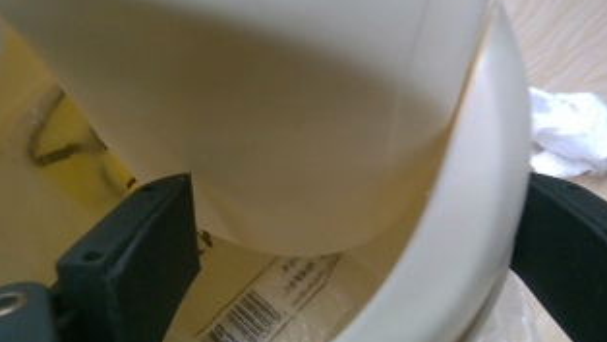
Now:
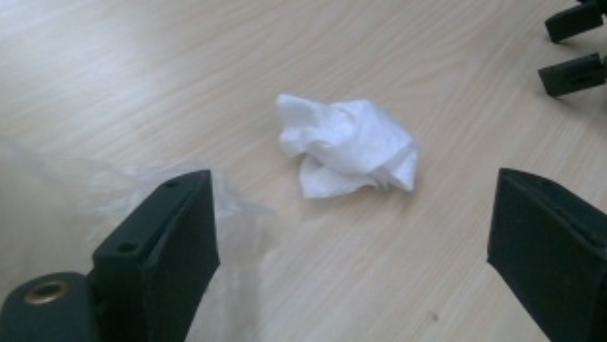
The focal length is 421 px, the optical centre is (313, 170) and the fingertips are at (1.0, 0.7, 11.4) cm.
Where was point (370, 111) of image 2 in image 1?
[600, 104]
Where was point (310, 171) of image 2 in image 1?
[535, 152]
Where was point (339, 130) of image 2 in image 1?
[570, 119]
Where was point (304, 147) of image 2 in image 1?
[536, 132]
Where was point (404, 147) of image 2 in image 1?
out of view
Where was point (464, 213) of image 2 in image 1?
out of view
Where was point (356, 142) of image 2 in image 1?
[593, 131]
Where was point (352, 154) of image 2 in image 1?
[588, 142]
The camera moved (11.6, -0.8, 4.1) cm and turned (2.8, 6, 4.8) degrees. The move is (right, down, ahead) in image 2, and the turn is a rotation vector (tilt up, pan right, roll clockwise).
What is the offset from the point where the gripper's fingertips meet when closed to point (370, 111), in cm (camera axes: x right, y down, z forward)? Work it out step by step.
Same point in image 1: (600, 104)
Lens distortion: small
With the camera's turn undone = (600, 104) rotated by (-2.8, -6, -4.8) degrees = (533, 108)
Shift in x = 533 − 370 = 163 px
Pixels from centre = 533 − 313 = 220 px
Depth = (focal length × move right − pixels from centre × move ahead) ÷ shift = (421 × 11.6 − 220 × 4.1) ÷ 163 = (4883.6 − 902) ÷ 163 = 3981.6 ÷ 163 = 24.4 cm
Right of the camera = (x − centre x) × depth ÷ focal length = (370 − 313) × 24.4 ÷ 421 = 3.3 cm
Down from the camera = (y − centre y) × depth ÷ focal length = (111 − 170) × 24.4 ÷ 421 = -3.4 cm
Offset = (right, down, depth) − fingertips = (3.3, -3.4, 24.4) − (1.0, 0.7, 11.4) = (2.3, -4.1, 13.0) cm
Between the fingers? no
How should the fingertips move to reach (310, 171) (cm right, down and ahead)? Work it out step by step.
Same point in image 1: (535, 152)
Lens distortion: small
With the camera's turn undone = (535, 152) rotated by (-2.8, -6, -4.8) degrees = (480, 157)
Shift in x = 480 − 310 = 170 px
Pixels from centre = 480 − 313 = 167 px
Depth = (focal length × move right − pixels from centre × move ahead) ÷ shift = (421 × 11.6 − 167 × 4.1) ÷ 170 = (4883.6 − 684.7) ÷ 170 = 4198.9 ÷ 170 = 24.7 cm
Right of the camera = (x − centre x) × depth ÷ focal length = (310 − 313) × 24.7 ÷ 421 = -0.2 cm
Down from the camera = (y − centre y) × depth ÷ focal length = (171 − 170) × 24.7 ÷ 421 = 0.1 cm
Offset = (right, down, depth) − fingertips = (-0.2, 0.1, 24.7) − (1.0, 0.7, 11.4) = (-1.2, -0.6, 13.3) cm
Between the fingers? no
